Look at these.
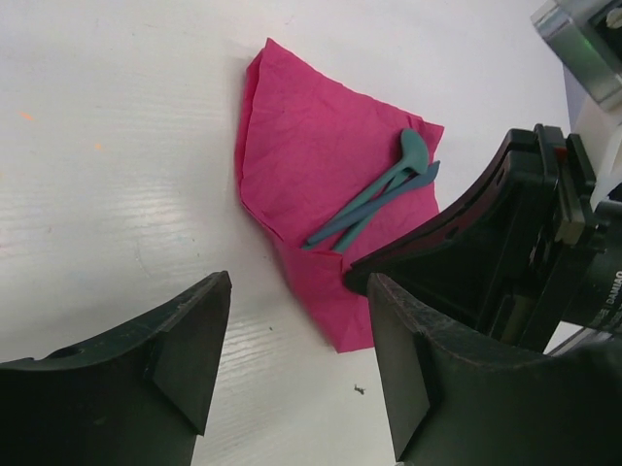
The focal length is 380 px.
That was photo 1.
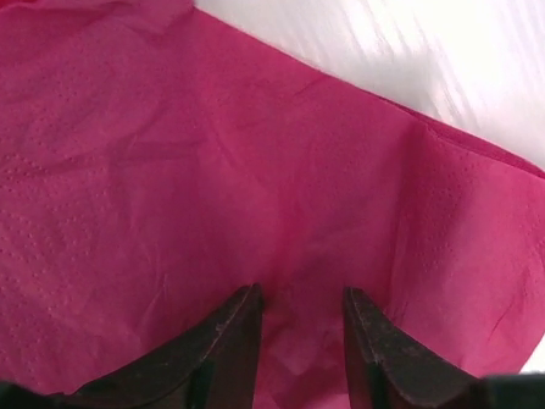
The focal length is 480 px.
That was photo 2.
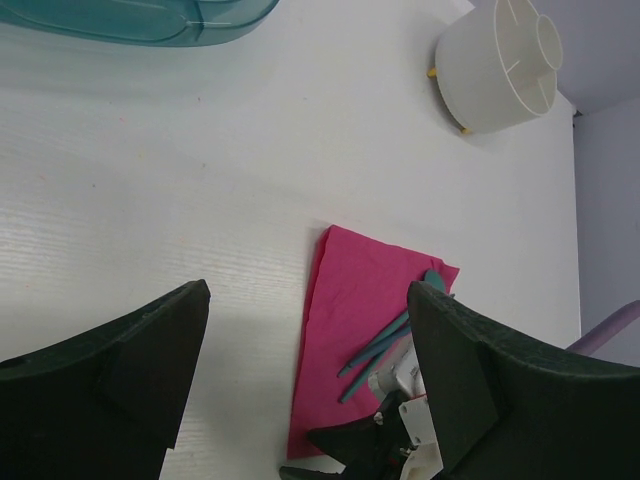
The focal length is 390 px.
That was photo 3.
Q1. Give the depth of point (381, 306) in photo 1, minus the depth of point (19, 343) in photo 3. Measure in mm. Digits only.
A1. -85

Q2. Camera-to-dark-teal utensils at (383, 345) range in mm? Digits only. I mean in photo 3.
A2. 379

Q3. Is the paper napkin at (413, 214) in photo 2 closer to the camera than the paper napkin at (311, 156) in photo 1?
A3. yes

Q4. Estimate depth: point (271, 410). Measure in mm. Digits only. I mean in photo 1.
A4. 232

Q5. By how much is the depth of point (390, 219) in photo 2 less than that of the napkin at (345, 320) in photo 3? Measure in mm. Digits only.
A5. 225

